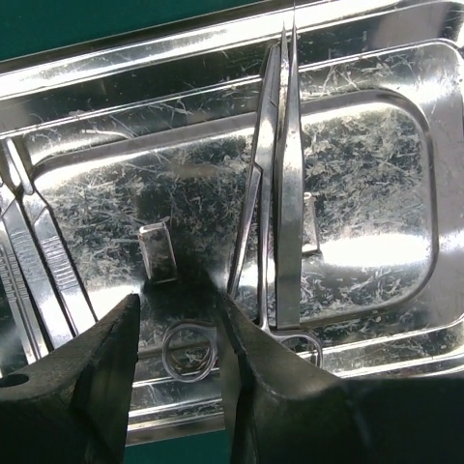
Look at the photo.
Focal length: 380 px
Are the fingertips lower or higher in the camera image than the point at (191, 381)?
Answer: The fingertips are higher in the camera image.
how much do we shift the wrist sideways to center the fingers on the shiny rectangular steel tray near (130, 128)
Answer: 1.9 cm left.
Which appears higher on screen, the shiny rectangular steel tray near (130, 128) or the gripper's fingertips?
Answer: The shiny rectangular steel tray near (130, 128) is higher in the picture.
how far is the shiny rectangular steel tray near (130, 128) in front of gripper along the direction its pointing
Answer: About 4.9 cm along the axis.
